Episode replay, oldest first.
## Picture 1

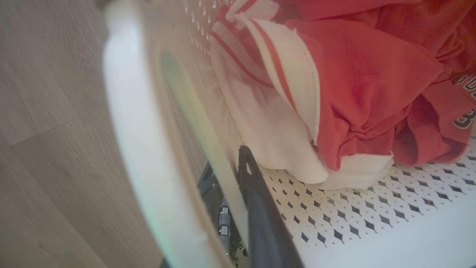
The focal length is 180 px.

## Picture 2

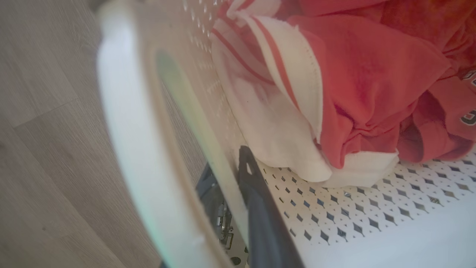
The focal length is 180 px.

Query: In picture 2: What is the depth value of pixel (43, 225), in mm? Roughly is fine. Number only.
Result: 491
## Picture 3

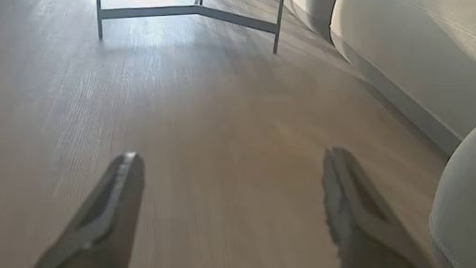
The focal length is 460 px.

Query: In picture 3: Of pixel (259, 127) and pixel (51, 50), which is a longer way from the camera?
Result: pixel (51, 50)
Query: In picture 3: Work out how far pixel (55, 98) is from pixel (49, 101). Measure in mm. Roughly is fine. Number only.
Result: 27
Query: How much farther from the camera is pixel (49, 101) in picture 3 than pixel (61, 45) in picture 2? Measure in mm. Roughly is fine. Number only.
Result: 945
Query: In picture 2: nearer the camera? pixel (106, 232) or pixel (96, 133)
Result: pixel (96, 133)
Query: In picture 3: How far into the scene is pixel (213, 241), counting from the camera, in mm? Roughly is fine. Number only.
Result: 865
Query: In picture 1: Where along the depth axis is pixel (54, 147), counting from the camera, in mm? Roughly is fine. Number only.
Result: 417
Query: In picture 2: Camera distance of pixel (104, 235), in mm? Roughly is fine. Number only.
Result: 508
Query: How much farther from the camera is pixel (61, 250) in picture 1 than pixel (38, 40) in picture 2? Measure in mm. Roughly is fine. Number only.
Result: 149
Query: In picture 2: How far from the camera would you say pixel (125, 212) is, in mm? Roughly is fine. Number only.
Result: 489
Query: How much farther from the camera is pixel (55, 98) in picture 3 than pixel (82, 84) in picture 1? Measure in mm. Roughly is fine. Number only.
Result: 948
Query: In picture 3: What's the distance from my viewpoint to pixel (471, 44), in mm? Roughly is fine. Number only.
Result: 1011
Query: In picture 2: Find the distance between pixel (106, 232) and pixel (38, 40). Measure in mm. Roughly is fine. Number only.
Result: 507
